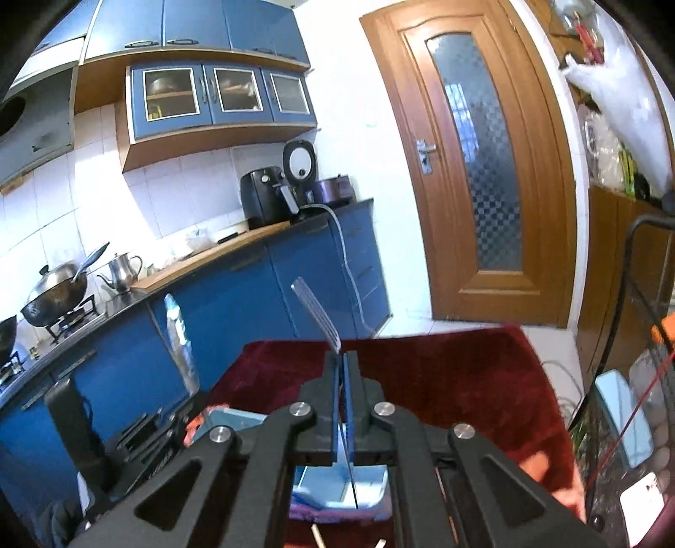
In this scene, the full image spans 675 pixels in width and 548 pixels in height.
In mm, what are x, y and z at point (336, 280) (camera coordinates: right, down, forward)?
(-7, -60, 1238)

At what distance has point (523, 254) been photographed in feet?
3.45

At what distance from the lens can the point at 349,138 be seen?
4.300ft

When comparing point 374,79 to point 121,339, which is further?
point 374,79

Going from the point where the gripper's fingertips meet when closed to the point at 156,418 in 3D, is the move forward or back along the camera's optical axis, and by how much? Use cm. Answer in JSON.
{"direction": "forward", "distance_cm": 5.9}

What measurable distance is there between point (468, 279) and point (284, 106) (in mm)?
1394

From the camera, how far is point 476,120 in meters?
0.89

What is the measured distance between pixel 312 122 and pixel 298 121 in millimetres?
130

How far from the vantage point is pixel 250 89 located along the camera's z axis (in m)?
0.95

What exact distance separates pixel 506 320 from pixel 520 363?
1.15m

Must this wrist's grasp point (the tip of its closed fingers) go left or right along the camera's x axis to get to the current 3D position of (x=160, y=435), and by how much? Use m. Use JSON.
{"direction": "left", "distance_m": 0.143}

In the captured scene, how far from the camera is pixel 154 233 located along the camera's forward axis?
3.153 ft

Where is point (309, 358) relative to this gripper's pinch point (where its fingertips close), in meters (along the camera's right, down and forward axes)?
(-0.056, 0.089, 0.355)

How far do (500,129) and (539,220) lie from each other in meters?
0.47

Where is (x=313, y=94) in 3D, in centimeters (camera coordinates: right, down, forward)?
(-15.3, -123.6, 126.3)

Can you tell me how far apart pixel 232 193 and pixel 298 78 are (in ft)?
2.78

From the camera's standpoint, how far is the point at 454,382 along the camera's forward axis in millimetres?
331

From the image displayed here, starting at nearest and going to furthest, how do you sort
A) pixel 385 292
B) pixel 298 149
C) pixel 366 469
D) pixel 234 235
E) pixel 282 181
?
pixel 366 469 → pixel 234 235 → pixel 282 181 → pixel 298 149 → pixel 385 292

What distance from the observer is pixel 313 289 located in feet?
3.65

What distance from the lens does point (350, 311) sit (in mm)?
1339

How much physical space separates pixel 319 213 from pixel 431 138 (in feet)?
2.24

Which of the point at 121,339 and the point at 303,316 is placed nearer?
the point at 121,339

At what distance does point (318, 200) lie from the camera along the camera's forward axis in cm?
131.7

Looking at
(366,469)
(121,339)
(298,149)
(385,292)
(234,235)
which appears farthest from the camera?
(385,292)

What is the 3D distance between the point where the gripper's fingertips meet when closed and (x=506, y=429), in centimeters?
25.4

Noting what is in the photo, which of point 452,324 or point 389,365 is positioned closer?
point 389,365

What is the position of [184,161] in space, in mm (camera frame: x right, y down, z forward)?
(-786, -671, 1029)
